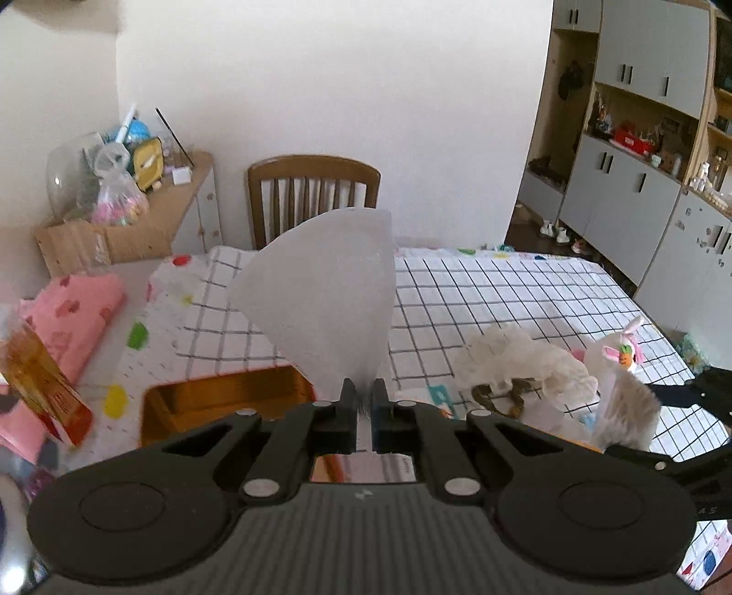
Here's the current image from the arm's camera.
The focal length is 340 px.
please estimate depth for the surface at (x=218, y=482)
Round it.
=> 0.06 metres
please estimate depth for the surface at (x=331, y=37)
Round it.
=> 0.86 metres
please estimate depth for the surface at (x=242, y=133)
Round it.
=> 1.02 metres
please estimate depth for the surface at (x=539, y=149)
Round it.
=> 2.70 metres
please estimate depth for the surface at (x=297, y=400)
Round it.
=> 0.38 metres
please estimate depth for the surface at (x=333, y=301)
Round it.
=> 0.14 metres
